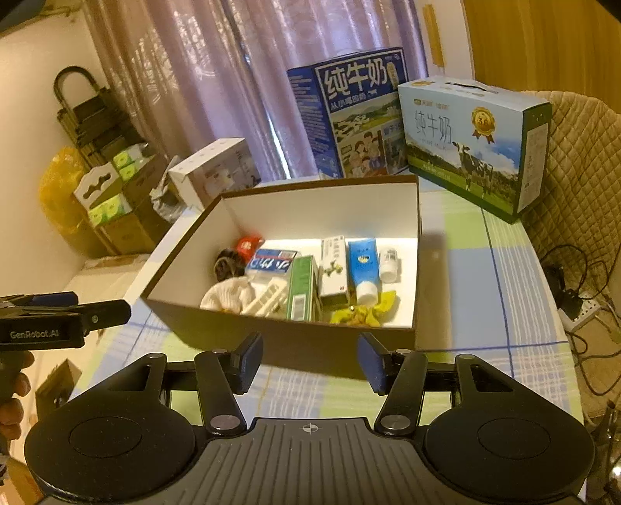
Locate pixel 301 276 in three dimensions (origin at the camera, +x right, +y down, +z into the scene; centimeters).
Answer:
(-1.2, 0.9, 37.8)

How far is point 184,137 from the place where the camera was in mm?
1564

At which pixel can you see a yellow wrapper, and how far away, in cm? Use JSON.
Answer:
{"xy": [369, 311], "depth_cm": 36.1}

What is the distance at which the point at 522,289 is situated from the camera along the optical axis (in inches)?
12.81

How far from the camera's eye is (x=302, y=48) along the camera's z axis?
1.10 m

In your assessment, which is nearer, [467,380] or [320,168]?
[467,380]

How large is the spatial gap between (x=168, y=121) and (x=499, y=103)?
179.8 centimetres

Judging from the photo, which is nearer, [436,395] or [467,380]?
[467,380]

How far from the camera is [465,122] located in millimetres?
381

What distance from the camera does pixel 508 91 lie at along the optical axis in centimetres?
34.7

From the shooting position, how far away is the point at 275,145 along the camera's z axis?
4.860 feet

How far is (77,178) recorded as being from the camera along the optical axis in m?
1.13

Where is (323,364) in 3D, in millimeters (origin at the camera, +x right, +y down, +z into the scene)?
(14, 104, 310)

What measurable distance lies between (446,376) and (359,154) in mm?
514

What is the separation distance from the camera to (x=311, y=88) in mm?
424

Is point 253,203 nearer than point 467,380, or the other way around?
point 467,380

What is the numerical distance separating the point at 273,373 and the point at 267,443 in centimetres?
31.8

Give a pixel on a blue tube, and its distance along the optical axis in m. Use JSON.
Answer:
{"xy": [363, 264], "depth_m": 0.418}

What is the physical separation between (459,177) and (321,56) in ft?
3.61
